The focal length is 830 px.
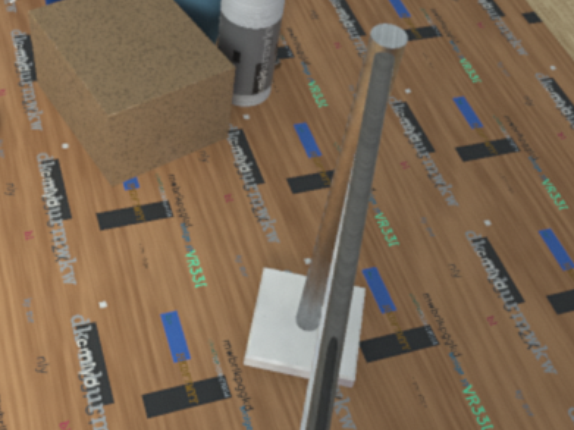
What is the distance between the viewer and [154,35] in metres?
0.738

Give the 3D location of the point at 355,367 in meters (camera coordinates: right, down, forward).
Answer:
(0.053, 0.118, 0.649)

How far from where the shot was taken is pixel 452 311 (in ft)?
2.324

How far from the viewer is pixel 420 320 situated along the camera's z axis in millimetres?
699

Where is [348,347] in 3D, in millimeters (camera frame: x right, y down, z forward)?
(48, 103, 657)

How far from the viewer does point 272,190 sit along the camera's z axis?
76.5 centimetres

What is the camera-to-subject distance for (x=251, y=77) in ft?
2.614

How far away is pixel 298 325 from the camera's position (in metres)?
0.660

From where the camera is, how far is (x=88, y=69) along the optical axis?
2.300 ft

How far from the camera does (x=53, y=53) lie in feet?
2.381

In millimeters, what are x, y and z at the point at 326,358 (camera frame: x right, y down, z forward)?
(19, 68, 397)

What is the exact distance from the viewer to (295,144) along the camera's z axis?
80.4 cm
